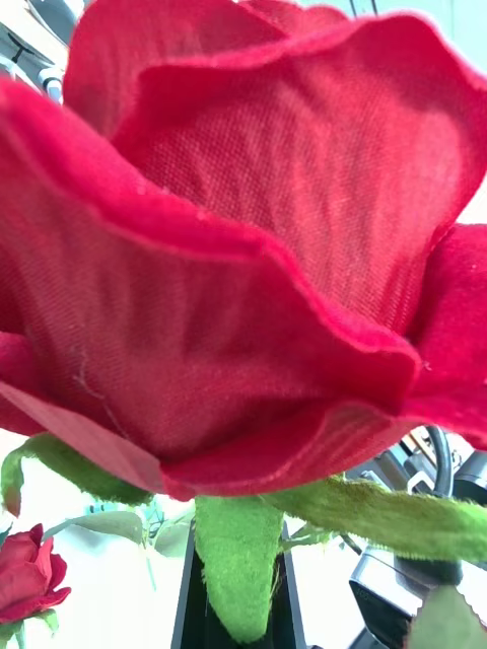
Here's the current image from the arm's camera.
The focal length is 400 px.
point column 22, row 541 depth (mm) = 321
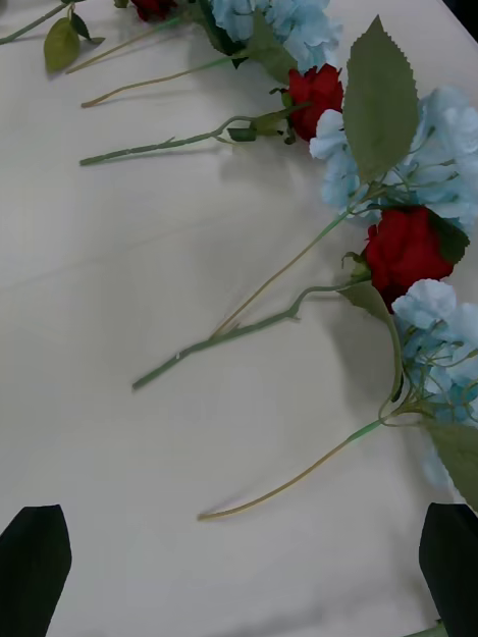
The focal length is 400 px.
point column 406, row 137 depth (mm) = 311
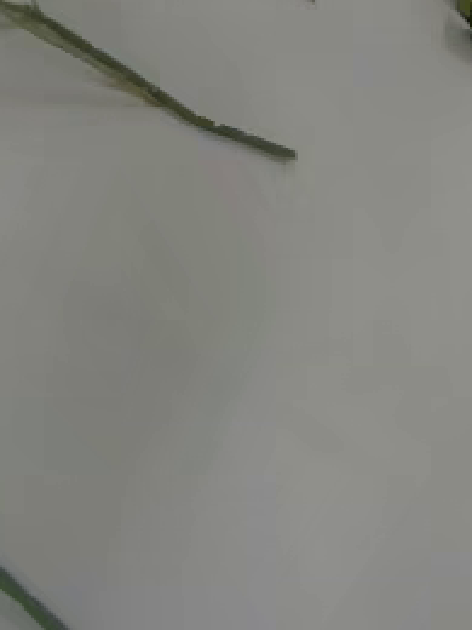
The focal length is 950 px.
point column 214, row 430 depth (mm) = 451
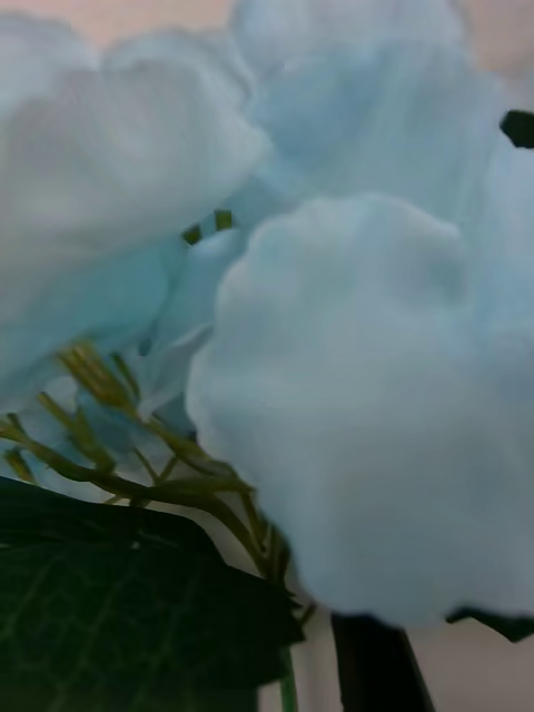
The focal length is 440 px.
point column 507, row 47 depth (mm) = 132
